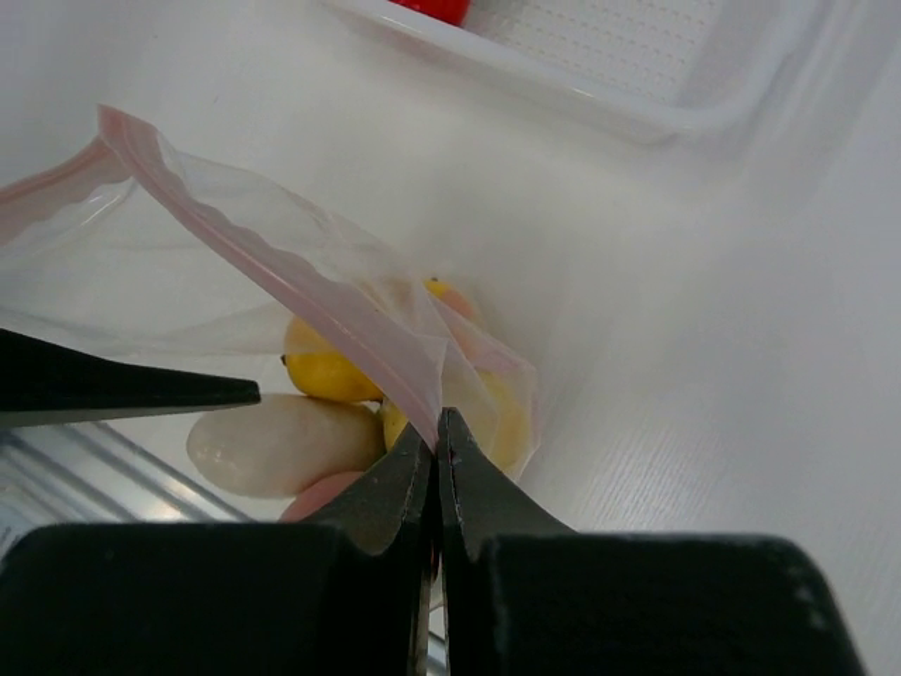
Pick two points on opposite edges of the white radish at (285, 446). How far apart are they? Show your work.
Actual size ≈ 5.2 cm
Edge pixels: (285, 395), (285, 496)
Apparent size = 496 − 395 = 101 px
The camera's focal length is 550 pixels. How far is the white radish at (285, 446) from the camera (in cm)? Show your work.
Distance = focal length × actual size ÷ apparent size = 550 × 5.2 ÷ 101 = 28.3 cm
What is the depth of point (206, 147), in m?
0.448
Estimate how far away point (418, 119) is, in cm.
42.1
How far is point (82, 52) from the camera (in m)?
0.479
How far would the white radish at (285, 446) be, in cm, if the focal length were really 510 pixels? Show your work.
Distance = focal length × actual size ÷ apparent size = 510 × 5.2 ÷ 101 = 26.3 cm
